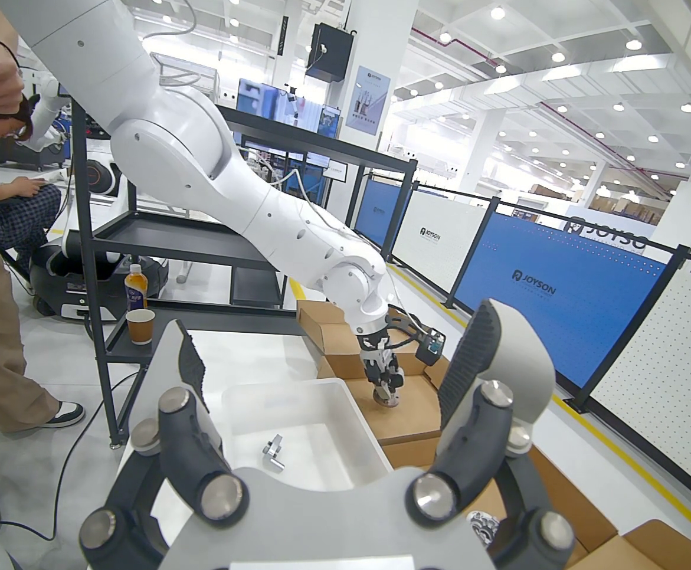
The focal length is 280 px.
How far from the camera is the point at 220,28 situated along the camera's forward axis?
474.2 centimetres

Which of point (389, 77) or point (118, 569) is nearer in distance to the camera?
point (118, 569)

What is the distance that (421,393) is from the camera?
1.997ft

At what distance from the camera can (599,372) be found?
59.01 inches

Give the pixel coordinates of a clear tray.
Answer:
(351,416)

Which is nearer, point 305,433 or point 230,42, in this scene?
point 305,433

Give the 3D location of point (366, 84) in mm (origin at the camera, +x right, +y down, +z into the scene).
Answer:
(157, -1563, 2191)

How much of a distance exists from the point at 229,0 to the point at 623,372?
6.037 m

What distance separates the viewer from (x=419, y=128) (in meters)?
5.837

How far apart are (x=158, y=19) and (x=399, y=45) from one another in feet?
16.362

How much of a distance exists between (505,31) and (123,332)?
5.086 m

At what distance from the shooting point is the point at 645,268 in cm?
139.2

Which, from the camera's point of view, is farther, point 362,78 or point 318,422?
point 362,78

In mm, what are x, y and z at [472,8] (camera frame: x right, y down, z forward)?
(1506, -3257, 3147)

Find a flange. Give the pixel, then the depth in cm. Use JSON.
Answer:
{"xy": [385, 397], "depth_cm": 54.5}

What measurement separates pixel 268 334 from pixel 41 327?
5.573 feet

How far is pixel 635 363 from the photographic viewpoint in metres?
1.383

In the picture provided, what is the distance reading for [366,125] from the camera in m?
2.313

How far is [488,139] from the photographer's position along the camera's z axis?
5.163 m
